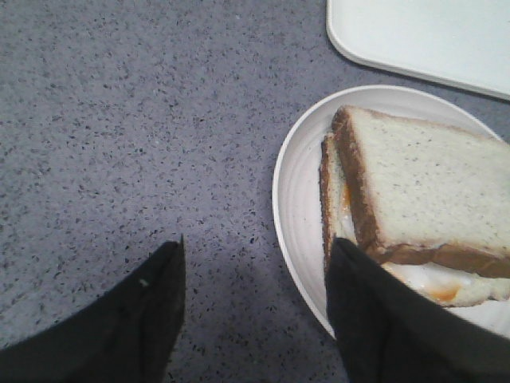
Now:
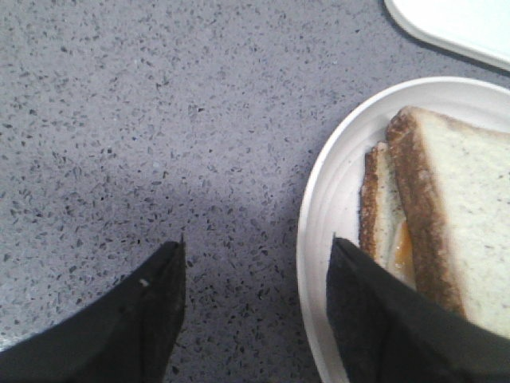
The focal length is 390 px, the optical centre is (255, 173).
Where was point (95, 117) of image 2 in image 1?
[130, 129]
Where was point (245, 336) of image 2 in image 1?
[243, 267]
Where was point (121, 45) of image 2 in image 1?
[144, 81]
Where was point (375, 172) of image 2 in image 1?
[326, 152]
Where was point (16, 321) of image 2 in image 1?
[87, 259]
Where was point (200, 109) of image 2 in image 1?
[201, 120]
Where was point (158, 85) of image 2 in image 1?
[170, 106]
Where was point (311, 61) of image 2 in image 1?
[278, 84]
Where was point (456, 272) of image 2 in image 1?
[371, 198]
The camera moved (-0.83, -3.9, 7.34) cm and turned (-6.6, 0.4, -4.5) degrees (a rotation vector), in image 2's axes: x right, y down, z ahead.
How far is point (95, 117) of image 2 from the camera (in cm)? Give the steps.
Match in image 1: (130, 129)
Lens distortion: small
With the camera's turn undone = (130, 129) rotated by (6.6, -0.4, 4.5) degrees = (130, 72)
Disparity in y = 72 - 117 = -45 px
Pixels from centre = 72 - 173 = -101 px
Depth = (focal length * move down - pixels from centre * move ahead) / disparity = (390 * (-3.9) - (-101) * 7.34) / (-45) = (-1521 - (-741.34)) / (-45) = -779.66 / (-45) = 17.3 cm
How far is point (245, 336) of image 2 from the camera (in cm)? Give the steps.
Match in image 1: (243, 267)
Lens distortion: small
With the camera's turn undone = (243, 267) rotated by (6.6, -0.4, 4.5) degrees = (235, 219)
Disparity in y = 219 - 336 = -117 px
Pixels from centre = 219 - 173 = 46 px
Depth = (focal length * move down - pixels from centre * move ahead) / disparity = (390 * (-3.9) - 46 * 7.34) / (-117) = (-1521 - 337.64) / (-117) = -1858.64 / (-117) = 15.9 cm
